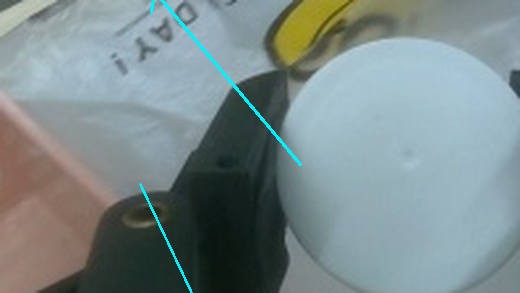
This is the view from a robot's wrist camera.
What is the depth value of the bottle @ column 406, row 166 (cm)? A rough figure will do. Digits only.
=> 7
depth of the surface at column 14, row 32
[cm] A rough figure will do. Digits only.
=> 33
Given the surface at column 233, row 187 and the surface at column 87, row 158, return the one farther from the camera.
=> surface at column 87, row 158
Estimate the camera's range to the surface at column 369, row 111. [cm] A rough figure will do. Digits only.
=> 7
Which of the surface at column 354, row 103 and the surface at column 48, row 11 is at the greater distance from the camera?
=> surface at column 48, row 11
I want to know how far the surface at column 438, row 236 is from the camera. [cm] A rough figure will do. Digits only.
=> 7
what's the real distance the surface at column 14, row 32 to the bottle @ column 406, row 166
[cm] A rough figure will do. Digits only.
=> 30
